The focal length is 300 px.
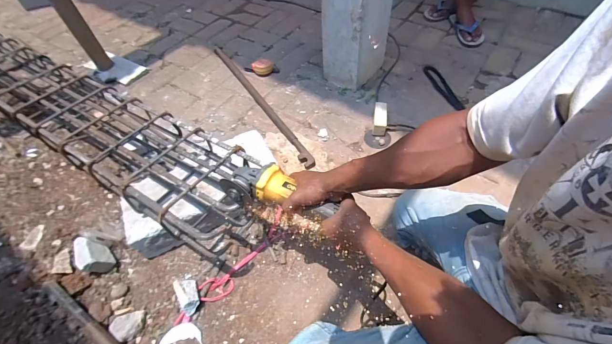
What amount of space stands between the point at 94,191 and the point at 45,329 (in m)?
0.416

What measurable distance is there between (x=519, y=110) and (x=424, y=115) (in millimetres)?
845

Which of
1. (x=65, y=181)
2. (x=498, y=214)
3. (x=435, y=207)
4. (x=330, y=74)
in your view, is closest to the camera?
(x=498, y=214)

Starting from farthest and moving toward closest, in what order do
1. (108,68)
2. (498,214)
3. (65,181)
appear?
(108,68), (65,181), (498,214)

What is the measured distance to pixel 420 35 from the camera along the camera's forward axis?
4.658 feet

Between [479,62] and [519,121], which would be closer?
[519,121]

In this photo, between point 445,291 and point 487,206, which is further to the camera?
point 487,206

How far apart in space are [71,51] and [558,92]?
80.26 inches

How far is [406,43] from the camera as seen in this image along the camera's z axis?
1375 mm

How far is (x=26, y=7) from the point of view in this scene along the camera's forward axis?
1994mm

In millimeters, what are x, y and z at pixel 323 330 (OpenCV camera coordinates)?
(20, 175, 323)

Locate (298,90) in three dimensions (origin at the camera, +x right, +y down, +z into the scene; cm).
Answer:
(-2.9, -33.2, 121.0)

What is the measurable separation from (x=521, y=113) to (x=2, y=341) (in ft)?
3.139

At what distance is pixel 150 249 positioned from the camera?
29.96 inches

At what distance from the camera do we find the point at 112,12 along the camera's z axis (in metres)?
1.928

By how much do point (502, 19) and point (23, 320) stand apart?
209.0cm

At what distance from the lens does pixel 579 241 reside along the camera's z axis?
207 mm

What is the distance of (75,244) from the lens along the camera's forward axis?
2.425 ft

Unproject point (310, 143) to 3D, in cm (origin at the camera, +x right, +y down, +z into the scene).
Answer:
(1.8, -9.6, 100.3)

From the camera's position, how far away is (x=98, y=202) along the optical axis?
90.7 centimetres

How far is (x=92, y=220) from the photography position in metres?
0.859

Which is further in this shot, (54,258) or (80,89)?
(80,89)

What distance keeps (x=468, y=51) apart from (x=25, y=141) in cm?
179.4
